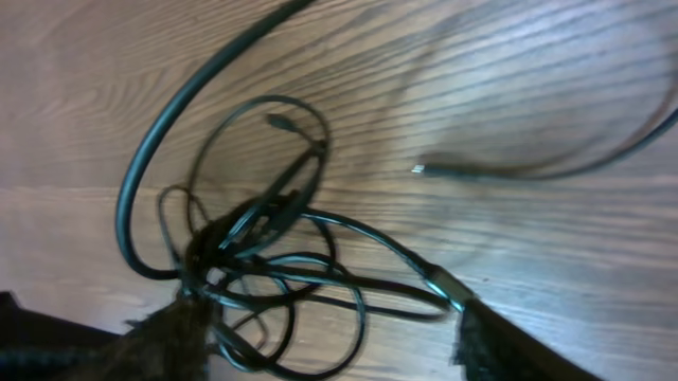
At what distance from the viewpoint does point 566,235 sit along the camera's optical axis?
0.21m

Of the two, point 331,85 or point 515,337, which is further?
point 331,85

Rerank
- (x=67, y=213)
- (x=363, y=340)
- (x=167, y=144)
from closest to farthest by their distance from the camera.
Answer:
(x=363, y=340)
(x=167, y=144)
(x=67, y=213)

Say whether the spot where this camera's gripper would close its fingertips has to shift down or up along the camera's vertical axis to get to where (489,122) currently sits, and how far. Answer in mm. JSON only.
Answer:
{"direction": "up", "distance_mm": 76}

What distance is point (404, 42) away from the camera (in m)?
0.23

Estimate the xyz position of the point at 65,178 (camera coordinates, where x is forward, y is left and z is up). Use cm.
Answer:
(50.5, 40.2, 1.5)

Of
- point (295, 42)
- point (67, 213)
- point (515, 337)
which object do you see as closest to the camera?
point (515, 337)

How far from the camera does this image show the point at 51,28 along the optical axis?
429 mm

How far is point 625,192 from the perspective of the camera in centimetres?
18.7

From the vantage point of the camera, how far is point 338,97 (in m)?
0.26

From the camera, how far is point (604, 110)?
7.19 inches

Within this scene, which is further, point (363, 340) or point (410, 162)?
point (363, 340)

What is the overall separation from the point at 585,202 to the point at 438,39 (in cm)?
13.1

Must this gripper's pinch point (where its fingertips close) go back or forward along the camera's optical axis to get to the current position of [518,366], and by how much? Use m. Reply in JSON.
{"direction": "back", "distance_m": 0.029}

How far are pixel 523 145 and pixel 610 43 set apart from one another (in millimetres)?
64

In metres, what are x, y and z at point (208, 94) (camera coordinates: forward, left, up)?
(0.322, 0.120, 0.088)

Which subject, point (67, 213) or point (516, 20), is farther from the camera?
point (67, 213)

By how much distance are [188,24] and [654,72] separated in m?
0.34

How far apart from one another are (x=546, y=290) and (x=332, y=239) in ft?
0.51

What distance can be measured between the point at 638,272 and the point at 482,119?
0.12 metres

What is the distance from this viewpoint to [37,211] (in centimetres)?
58.4

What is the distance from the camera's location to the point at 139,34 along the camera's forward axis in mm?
350

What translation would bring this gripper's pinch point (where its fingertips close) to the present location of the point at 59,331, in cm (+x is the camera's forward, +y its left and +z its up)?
(3.3, 10.4, -1.9)

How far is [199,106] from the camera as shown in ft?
1.08

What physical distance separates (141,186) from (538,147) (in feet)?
1.35

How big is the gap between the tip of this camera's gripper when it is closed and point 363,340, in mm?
228

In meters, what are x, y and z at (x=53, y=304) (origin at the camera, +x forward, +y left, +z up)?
(0.654, 0.543, -0.223)
